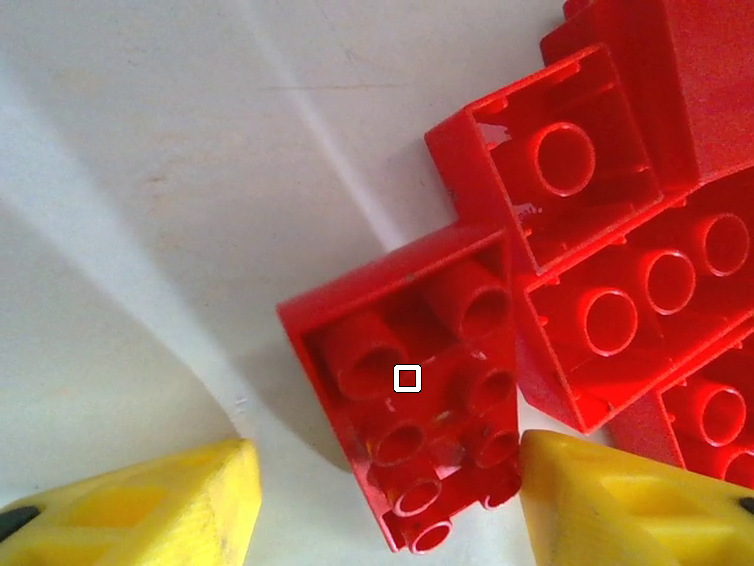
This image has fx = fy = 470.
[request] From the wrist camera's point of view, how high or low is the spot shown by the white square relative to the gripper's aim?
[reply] Up 2.9 centimetres.
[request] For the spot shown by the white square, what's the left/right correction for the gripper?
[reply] Right 0.3 centimetres.
